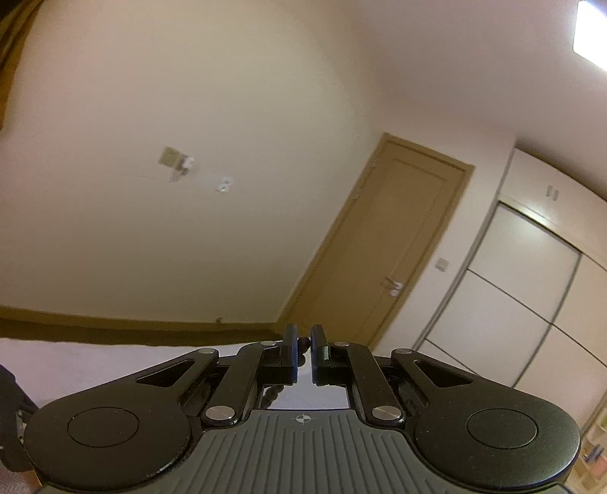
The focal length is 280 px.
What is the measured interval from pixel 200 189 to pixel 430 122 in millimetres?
2168

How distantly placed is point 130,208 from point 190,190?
1.129ft

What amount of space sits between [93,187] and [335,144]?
1695mm

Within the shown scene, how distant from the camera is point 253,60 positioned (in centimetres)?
126.1

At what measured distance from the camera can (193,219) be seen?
1.518 metres

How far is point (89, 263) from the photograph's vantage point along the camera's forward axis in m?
1.153

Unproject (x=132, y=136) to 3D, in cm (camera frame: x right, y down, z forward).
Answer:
(-77.5, -57.5, 104.6)

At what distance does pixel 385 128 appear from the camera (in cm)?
245.2

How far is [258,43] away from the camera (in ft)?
3.984

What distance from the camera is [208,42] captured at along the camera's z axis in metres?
1.038

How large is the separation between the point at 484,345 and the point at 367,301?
1.048 meters

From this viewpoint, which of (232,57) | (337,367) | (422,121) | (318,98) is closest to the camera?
(337,367)

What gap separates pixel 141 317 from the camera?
60.43 inches

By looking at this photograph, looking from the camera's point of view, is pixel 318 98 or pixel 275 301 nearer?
pixel 318 98

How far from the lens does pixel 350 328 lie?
2.321 metres

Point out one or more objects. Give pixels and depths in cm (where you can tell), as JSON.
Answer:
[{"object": "brown door", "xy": [386, 243], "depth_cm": 230.8}, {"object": "dark bead string", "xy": [302, 344]}]

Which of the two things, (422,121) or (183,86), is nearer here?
(183,86)

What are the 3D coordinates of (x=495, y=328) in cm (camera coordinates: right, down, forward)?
(149.6, 50.9, 176.8)
